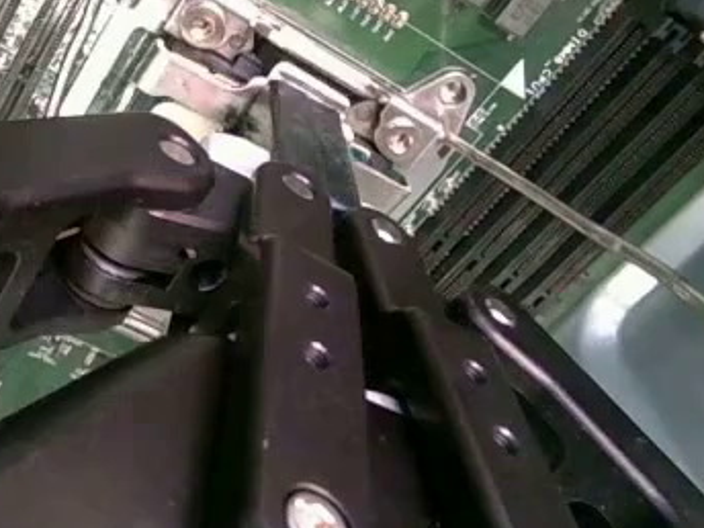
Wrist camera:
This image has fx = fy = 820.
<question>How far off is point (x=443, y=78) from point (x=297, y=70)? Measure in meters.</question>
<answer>approximately 0.030 meters</answer>
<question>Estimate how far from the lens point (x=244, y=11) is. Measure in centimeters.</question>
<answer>approximately 14.5 centimeters</answer>
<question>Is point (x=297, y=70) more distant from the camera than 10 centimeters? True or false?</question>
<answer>true</answer>
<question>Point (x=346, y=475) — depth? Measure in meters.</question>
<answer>approximately 0.070 meters</answer>
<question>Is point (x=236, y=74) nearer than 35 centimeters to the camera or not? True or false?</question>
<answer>true</answer>
